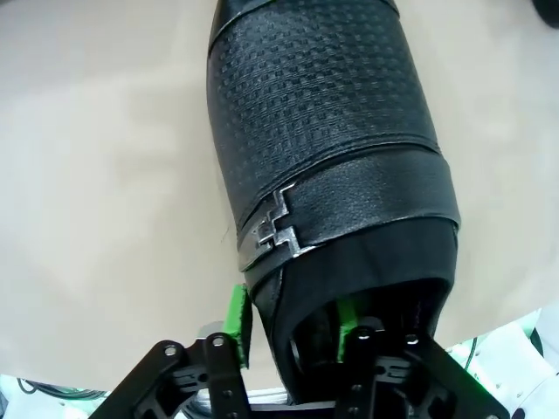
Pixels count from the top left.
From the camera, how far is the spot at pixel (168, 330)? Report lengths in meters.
0.187 meters

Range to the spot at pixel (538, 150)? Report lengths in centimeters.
18.3 centimeters

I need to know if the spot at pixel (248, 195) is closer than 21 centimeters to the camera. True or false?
true

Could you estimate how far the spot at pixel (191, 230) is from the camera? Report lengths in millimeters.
169 millimeters

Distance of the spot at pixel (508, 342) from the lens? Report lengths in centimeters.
40.6 centimeters

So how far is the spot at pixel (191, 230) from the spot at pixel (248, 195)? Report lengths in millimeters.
73 millimeters

